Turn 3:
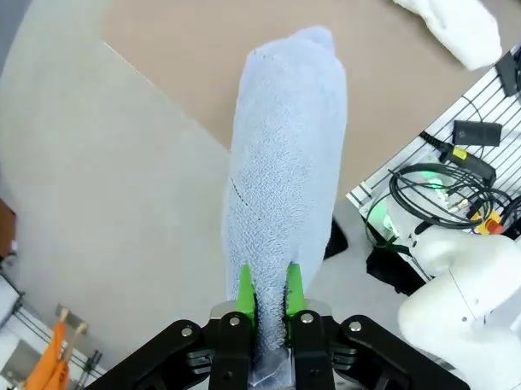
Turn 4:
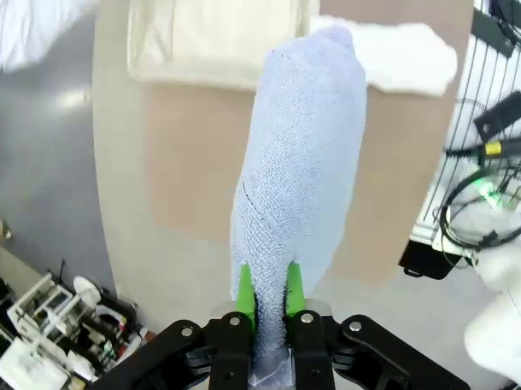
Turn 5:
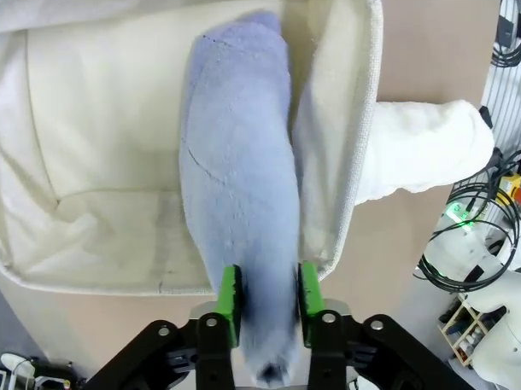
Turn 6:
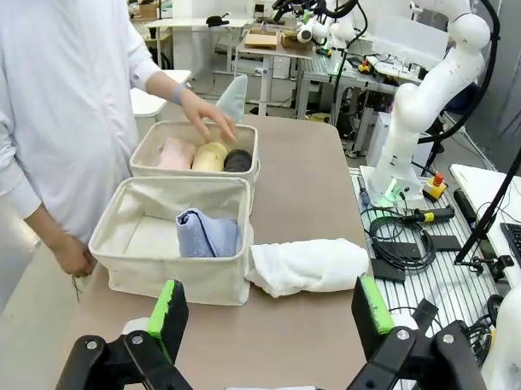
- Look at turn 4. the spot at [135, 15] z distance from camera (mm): 436
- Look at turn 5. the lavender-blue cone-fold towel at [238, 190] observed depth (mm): 165
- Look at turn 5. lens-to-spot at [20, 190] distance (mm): 225
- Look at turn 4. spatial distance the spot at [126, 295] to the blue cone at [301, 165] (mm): 2703
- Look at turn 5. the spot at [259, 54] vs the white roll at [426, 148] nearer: spot at [259, 54]
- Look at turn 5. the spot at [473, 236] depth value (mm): 562
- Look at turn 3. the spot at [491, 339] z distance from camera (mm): 334
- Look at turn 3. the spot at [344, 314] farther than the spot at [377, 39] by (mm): 1490
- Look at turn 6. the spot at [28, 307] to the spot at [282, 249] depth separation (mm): 728
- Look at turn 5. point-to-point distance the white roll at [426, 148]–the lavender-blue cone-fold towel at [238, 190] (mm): 196
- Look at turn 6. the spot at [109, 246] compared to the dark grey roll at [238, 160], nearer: spot at [109, 246]
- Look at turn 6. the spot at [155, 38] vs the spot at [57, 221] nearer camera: spot at [57, 221]
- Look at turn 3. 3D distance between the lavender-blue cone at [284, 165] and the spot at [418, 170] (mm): 626
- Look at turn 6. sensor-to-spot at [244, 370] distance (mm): 457
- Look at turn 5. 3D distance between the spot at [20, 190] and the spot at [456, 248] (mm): 738
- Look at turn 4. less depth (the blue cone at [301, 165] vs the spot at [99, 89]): blue cone at [301, 165]
